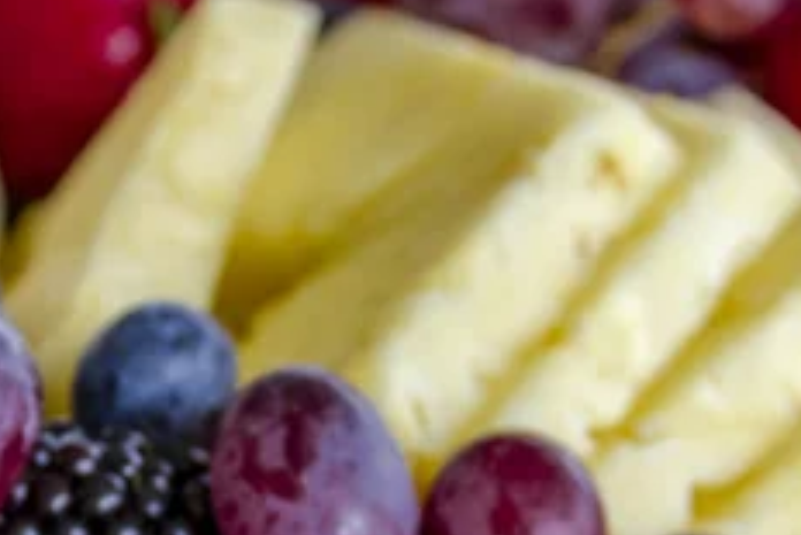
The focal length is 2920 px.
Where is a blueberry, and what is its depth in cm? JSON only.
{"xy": [157, 374], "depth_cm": 29.2}
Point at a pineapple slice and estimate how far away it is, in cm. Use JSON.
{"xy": [474, 257], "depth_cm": 30.3}
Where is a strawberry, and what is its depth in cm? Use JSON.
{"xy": [63, 18], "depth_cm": 37.3}
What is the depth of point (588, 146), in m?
0.310
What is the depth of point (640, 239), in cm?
30.7
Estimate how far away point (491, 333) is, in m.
0.302
